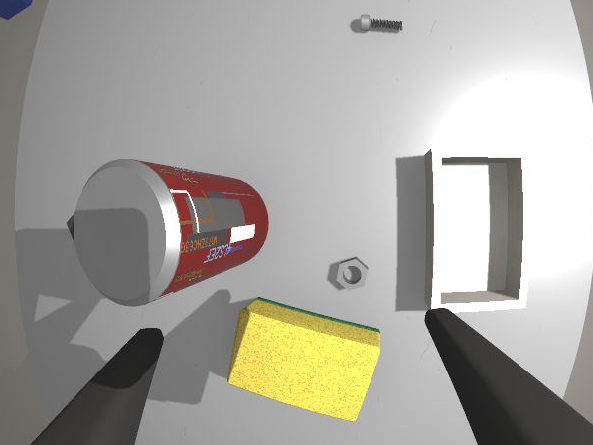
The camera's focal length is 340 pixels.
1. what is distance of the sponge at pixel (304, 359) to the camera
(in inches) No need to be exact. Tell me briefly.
8 inches.
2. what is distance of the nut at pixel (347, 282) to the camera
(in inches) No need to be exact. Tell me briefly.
9 inches.
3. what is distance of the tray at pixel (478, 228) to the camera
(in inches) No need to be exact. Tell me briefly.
8 inches.
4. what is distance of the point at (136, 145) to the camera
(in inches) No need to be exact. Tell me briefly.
10 inches.
